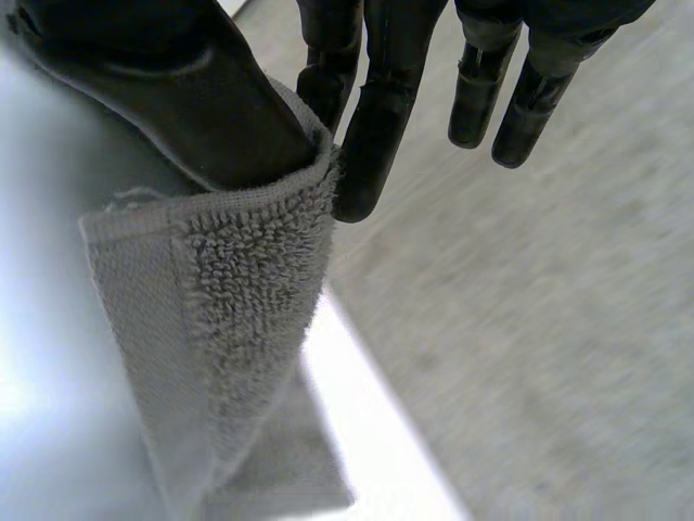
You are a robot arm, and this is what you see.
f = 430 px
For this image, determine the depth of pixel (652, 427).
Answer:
Pixel (652, 427) sits about 48.5cm away.
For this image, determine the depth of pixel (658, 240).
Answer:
Pixel (658, 240) sits about 50.8cm away.
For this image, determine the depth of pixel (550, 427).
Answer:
Pixel (550, 427) sits about 53.1cm away.
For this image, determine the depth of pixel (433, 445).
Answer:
Pixel (433, 445) sits about 59.0cm away.
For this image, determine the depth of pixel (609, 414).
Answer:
Pixel (609, 414) sits about 50.5cm away.
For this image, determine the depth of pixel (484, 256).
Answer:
Pixel (484, 256) sits about 59.8cm away.
